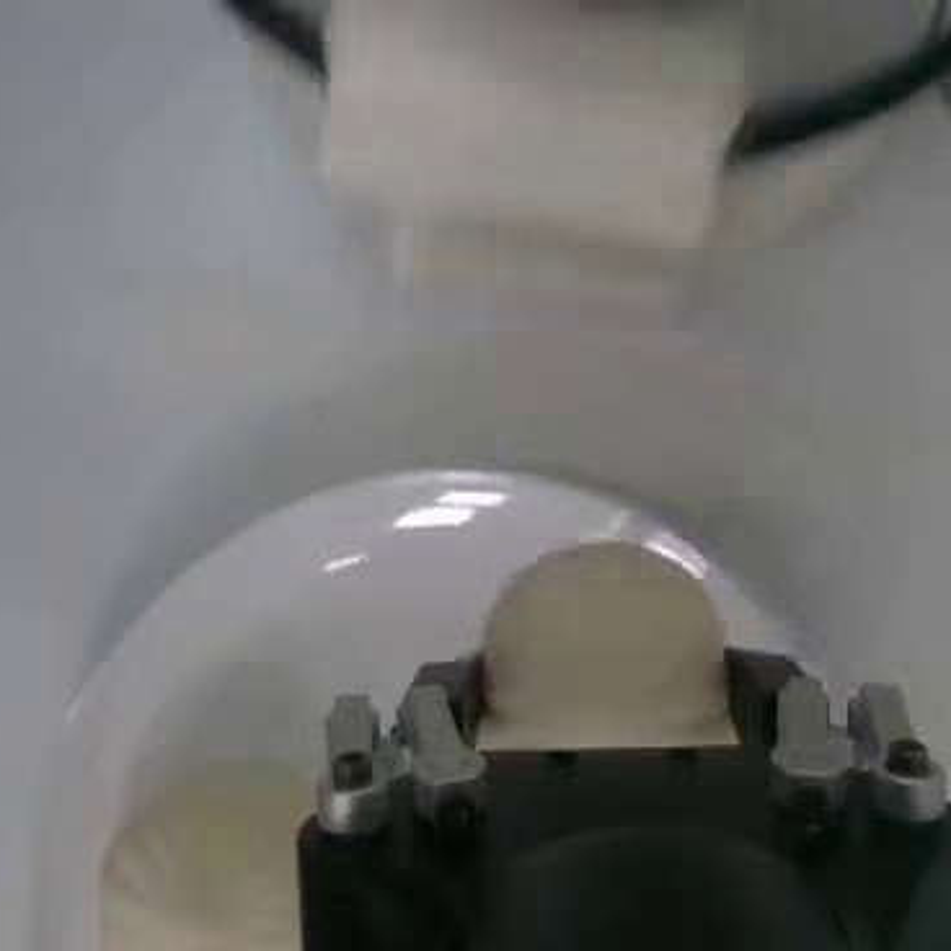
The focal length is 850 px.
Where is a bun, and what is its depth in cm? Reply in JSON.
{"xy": [603, 639], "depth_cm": 23.2}
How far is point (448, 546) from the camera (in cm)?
33.6
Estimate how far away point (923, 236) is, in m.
0.386
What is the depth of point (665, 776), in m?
0.163
